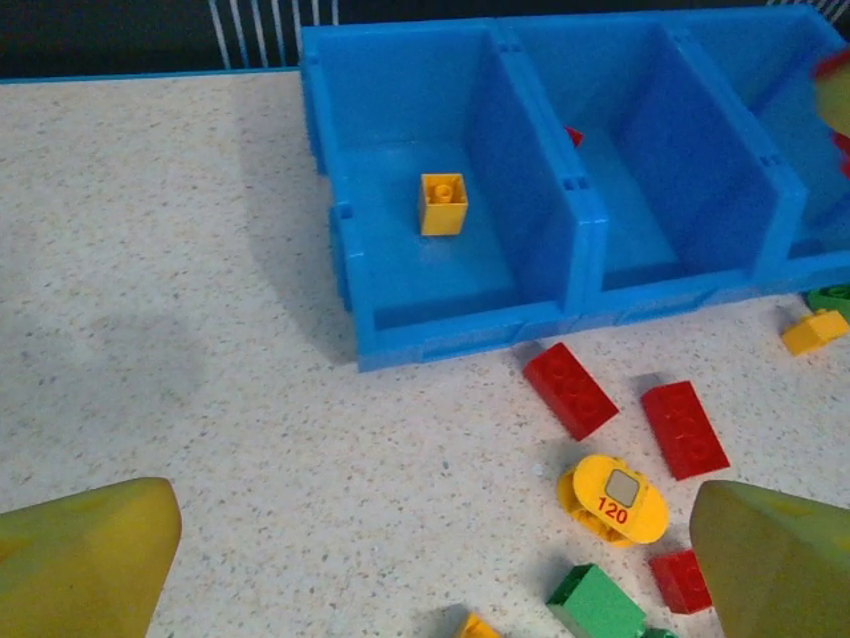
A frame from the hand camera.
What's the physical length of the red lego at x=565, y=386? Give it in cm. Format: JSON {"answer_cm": 6.3}
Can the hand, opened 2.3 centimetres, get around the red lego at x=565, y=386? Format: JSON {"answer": false}
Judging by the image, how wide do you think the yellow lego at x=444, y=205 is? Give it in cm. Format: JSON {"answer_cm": 3.8}
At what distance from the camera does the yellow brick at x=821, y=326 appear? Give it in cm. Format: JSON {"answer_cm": 40.1}
